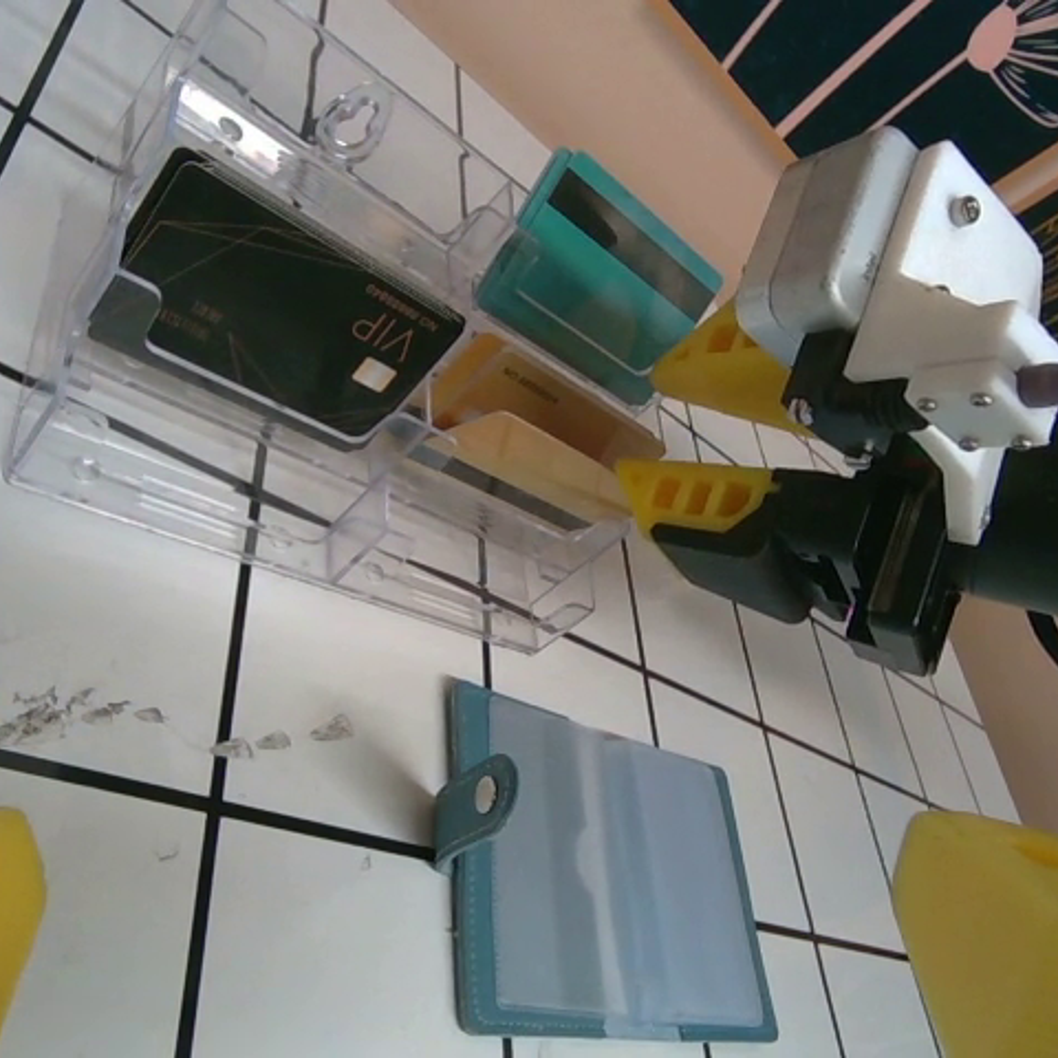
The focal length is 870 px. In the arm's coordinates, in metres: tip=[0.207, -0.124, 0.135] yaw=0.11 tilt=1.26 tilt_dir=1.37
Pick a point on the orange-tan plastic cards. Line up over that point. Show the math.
Orange-tan plastic cards: pixel (527, 441)
Spot straight below the gripper: (3, 1007)
Offset right in the image ~ 0.085 m
Offset up in the image ~ 0.162 m
Image right, in the arm's axes = (cos(yaw), sin(yaw)) = (cos(0.11), sin(0.11)) = (0.994, 0.110)
Image up, in the arm's axes = (-sin(yaw), cos(yaw)) = (-0.110, 0.994)
Move = offset right * image right + offset up * image up = 0.085 * (0.994, 0.110) + 0.162 * (-0.110, 0.994) = (0.067, 0.170) m
Target = tip + move = (0.207, -0.124) + (0.067, 0.170) = (0.274, 0.046) m
Length of the move = sqrt(0.067**2 + 0.170**2) = 0.183 m
Lined up to begin with (within 0.02 m)? 0.183 >= 0.02, so no
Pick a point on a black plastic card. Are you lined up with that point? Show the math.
Black plastic card: pixel (274, 298)
Spot straight below the gripper: (3, 1007)
Offset right in the image ~ -0.005 m (measured parallel to the ground, though from here the point appears right of the landing spot)
Offset up in the image ~ 0.156 m
Image right, in the arm's axes = (cos(yaw), sin(yaw)) = (cos(0.11), sin(0.11)) = (0.994, 0.110)
Image up, in the arm's axes = (-sin(yaw), cos(yaw)) = (-0.110, 0.994)
Move = offset right * image right + offset up * image up = -0.005 * (0.994, 0.110) + 0.156 * (-0.110, 0.994) = (-0.022, 0.155) m
Target = tip + move = (0.207, -0.124) + (-0.022, 0.155) = (0.185, 0.031) m
Length of the move = sqrt((-0.022)**2 + 0.155**2) = 0.157 m
Lined up (within 0.02 m)? 0.157 >= 0.02, so no
